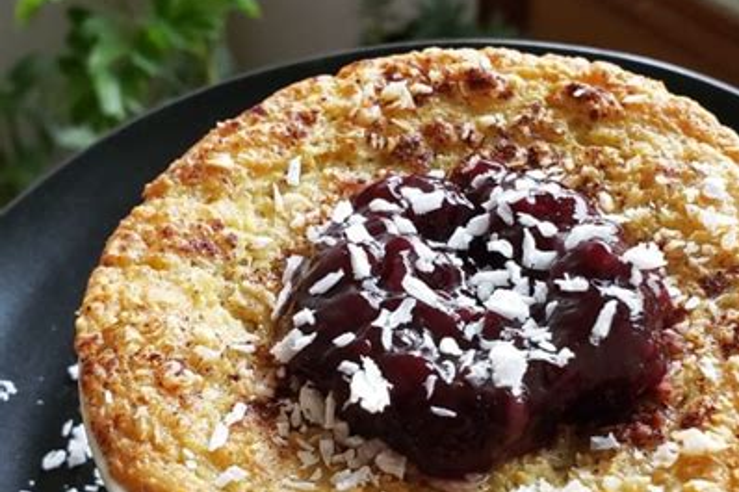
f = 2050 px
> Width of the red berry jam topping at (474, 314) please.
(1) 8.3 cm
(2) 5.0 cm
(2)
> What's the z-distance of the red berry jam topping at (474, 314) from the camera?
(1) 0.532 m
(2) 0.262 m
(2)
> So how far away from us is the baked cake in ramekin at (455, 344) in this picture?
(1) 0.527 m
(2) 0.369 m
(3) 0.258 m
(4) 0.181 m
(3)
